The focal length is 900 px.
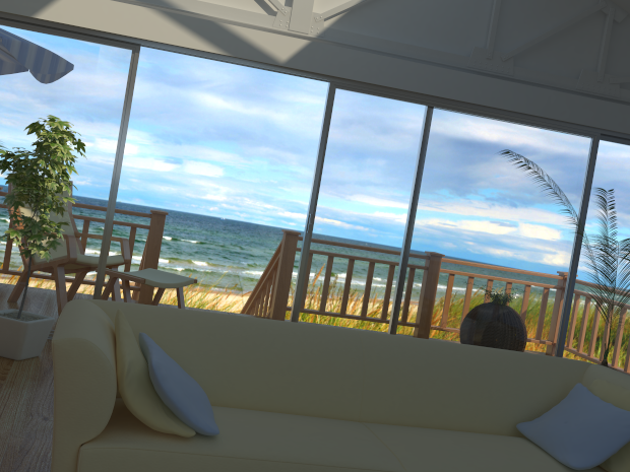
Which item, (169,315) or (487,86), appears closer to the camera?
(169,315)

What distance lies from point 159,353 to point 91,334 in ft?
0.93

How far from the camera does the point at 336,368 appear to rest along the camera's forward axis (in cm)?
369

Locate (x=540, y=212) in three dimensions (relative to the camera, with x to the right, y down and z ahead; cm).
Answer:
(163, -17, 651)

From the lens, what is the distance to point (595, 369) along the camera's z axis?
401cm

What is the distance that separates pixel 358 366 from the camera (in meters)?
3.72

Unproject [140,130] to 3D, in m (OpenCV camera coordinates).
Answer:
(-2.37, -1.44, 12.26)

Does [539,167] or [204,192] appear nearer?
[539,167]

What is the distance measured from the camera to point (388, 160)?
623cm

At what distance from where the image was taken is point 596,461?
3289 millimetres

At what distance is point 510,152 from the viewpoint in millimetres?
5892

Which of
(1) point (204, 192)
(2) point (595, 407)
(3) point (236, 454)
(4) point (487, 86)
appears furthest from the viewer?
(1) point (204, 192)

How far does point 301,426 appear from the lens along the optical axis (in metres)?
3.32

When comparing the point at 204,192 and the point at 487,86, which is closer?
the point at 487,86

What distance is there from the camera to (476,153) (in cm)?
637

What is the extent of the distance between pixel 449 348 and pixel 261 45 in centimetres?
280

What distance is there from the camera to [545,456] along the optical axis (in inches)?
136

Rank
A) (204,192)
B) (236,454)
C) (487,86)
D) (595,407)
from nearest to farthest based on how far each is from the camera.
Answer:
(236,454)
(595,407)
(487,86)
(204,192)

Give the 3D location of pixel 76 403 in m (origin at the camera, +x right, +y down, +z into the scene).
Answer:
(-0.75, 0.52, 2.84)

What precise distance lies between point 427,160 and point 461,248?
2.21 feet

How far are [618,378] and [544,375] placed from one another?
0.31 meters

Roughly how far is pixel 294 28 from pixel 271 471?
3.70 m

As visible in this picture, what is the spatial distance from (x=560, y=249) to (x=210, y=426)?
4.21m
